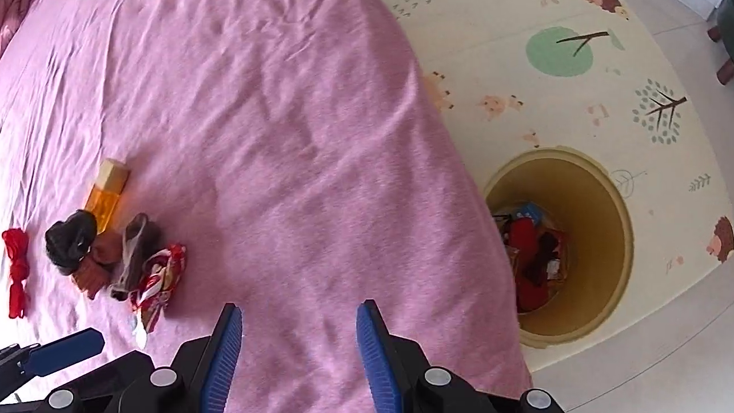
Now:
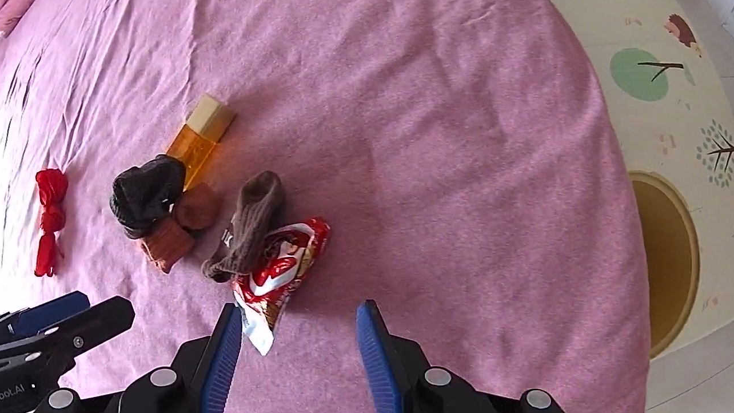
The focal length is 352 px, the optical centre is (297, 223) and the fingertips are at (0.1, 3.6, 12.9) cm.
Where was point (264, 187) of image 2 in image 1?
[138, 225]
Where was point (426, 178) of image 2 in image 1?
[249, 200]
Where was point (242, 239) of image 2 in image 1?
[126, 266]
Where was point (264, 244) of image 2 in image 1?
[145, 268]
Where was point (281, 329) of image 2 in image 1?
[164, 333]
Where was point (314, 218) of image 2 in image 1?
[174, 244]
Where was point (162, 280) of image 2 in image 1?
[93, 307]
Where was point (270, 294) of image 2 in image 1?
[142, 304]
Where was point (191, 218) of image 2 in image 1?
[102, 255]
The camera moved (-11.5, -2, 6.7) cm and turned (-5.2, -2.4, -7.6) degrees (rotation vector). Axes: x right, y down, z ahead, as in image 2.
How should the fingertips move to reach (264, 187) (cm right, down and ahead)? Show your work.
Same point in image 1: (138, 225)
Lens distortion: too large to triangulate
Depth by eye: about 25.8 cm
Right of the camera = (x - centre x) * depth / focal length = (264 - 297) * 25.8 / 352 = -2.4 cm
Down from the camera = (y - centre y) * depth / focal length = (187 - 223) * 25.8 / 352 = -2.6 cm
Offset = (right, down, depth) - fingertips = (-2.4, -2.6, 25.8) - (0.1, 3.6, 12.9) = (-2.5, -6.2, 12.9) cm
Between the fingers? no
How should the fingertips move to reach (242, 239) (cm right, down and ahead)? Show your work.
Same point in image 1: (126, 266)
Lens distortion: too large to triangulate
Depth by eye: about 25.1 cm
Right of the camera = (x - centre x) * depth / focal length = (242 - 297) * 25.1 / 352 = -3.9 cm
Down from the camera = (y - centre y) * depth / focal length = (239 - 223) * 25.1 / 352 = 1.1 cm
Offset = (right, down, depth) - fingertips = (-3.9, 1.1, 25.1) - (0.1, 3.6, 12.9) = (-4.0, -2.5, 12.2) cm
Between the fingers? no
